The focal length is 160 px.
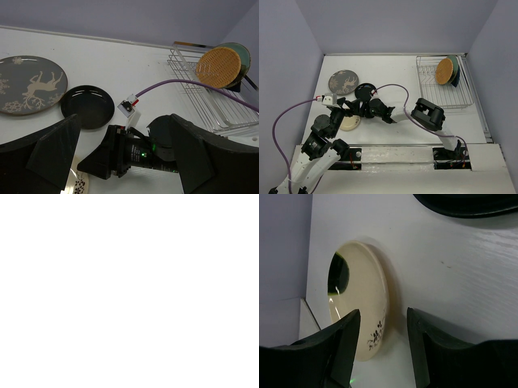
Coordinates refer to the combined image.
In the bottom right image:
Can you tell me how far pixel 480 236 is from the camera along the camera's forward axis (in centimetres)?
9.8

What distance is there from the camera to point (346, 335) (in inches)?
3.93

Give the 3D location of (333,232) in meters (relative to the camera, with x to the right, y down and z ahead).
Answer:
(-0.096, -0.103, 0.273)

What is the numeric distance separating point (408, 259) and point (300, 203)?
353 mm

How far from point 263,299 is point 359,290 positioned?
356 mm

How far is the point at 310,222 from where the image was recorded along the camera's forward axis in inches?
15.32

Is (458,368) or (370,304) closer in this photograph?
(458,368)

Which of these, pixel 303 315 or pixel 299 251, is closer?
pixel 299 251

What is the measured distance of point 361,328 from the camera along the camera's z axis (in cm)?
20.5

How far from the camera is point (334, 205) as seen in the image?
0.26 m

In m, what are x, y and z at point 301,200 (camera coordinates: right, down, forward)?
(-0.198, -0.208, 0.359)

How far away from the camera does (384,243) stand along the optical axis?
0.17m

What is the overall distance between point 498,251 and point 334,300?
215mm

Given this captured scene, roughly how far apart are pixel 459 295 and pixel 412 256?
2.13 inches

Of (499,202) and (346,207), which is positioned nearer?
(499,202)

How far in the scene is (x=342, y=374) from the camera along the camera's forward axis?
3.61 inches

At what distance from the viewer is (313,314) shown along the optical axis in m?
0.41
